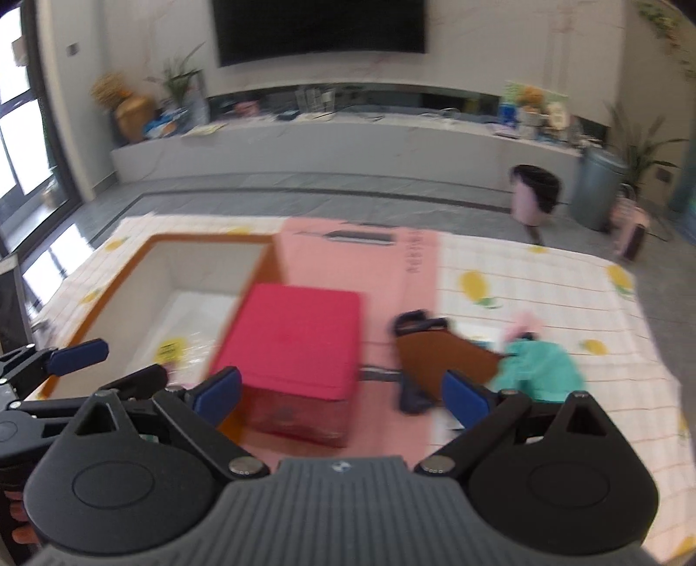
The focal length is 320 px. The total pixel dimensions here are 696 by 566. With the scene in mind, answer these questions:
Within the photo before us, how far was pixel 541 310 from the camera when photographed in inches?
16.80

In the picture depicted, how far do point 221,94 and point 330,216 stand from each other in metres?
1.234

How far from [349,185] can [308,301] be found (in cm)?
141.3

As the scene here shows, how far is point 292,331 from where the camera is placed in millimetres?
283

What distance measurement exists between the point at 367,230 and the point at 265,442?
394mm

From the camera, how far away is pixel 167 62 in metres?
1.539

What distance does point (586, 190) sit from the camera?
122.8 centimetres

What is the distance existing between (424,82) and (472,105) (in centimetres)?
29.0

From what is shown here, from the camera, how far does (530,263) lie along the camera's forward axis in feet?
1.632

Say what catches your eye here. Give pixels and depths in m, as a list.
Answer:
- yellow label [170,348]: 0.403 m
- flat pink sheet [360,261]: 0.518 m
- red lidded container [300,340]: 0.276 m
- teal plush toy [542,363]: 0.325 m
- brown pouch [443,356]: 0.350 m

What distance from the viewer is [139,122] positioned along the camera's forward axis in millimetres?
1710

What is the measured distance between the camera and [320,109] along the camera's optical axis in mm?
1624

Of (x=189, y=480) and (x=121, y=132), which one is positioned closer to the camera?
(x=189, y=480)

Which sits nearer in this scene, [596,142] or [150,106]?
[596,142]

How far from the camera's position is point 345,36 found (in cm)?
127.4

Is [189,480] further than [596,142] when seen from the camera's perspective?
No

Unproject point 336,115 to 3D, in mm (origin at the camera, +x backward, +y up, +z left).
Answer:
(-1579, 974, 32)

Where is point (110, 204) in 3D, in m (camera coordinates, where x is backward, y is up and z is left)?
(-1.795, 0.632, 1.627)
